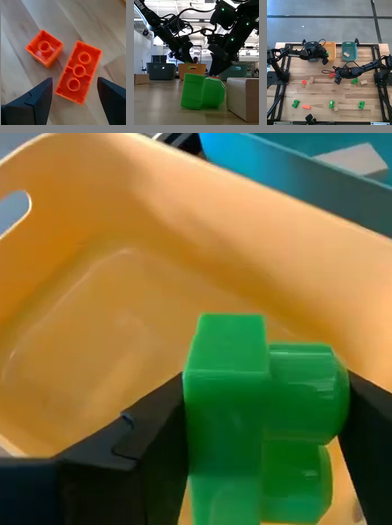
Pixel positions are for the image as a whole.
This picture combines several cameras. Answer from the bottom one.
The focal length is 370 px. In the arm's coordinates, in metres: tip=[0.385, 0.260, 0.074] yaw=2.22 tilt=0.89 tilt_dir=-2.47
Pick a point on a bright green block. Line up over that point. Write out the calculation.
Bright green block: pixel (262, 401)
Where the gripper would land: (270, 388)
Error right in the picture ~ -0.003 m
Error up in the picture ~ -0.013 m
Picture right, in the arm's axes = (cos(yaw), sin(yaw)) = (cos(2.22), sin(2.22)) = (-0.605, 0.797)
Picture up, in the arm's axes = (-sin(yaw), cos(yaw)) = (-0.797, -0.605)
Move = error right * picture right + error up * picture up = -0.003 * (-0.605, 0.797) + (-0.013) * (-0.797, -0.605) = (0.012, 0.005) m
Goal = tip + move = (0.385, 0.260) + (0.012, 0.005) = (0.397, 0.265) m
Length of the move = sqrt(0.012**2 + 0.005**2) = 0.013 m
Lined up to begin with (within 0.02 m)? 0.013 < 0.02, so yes
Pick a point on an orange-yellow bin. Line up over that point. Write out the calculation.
Orange-yellow bin: pixel (98, 299)
Where the gripper would land: (270, 388)
Error right in the picture ~ -0.096 m
Error up in the picture ~ 0.088 m
Picture right, in the arm's axes = (cos(yaw), sin(yaw)) = (cos(2.22), sin(2.22)) = (-0.605, 0.797)
Picture up, in the arm's axes = (-sin(yaw), cos(yaw)) = (-0.797, -0.605)
Move = error right * picture right + error up * picture up = -0.096 * (-0.605, 0.797) + 0.088 * (-0.797, -0.605) = (-0.012, -0.130) m
Goal = tip + move = (0.385, 0.260) + (-0.012, -0.130) = (0.373, 0.130) m
Length of the move = sqrt((-0.012)**2 + (-0.130)**2) = 0.131 m
Lined up to begin with (within 0.02 m)? 0.131 >= 0.02, so no
